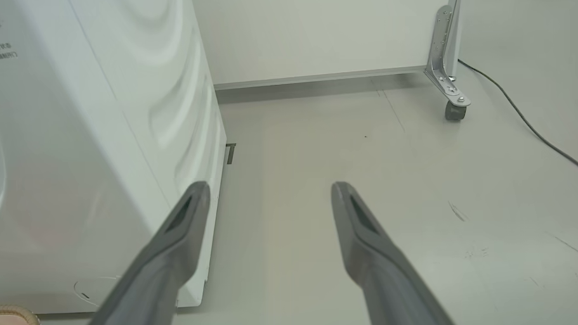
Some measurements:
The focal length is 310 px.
Query: The caster wheel located at <451, 109> closer than 100 cm to the lens?
Result: yes
Query: The spot at <493, 248> closer than 74 cm to the lens?
Result: yes
Query: The spot at <512, 74> closer than 210 cm to the lens?
Result: yes
Query: The spot at <217, 320> closer than 20 cm to the lens?
Result: no
Query: The spot at <162, 285> closer than 20 cm to the lens?
Result: yes
Query: The spot at <505, 196> closer than 160 cm to the lens?
Result: yes
Query: The spot at <105, 26> or the spot at <502, 138>: which one is farther away from the camera?
Result: The farther one is the spot at <502, 138>.
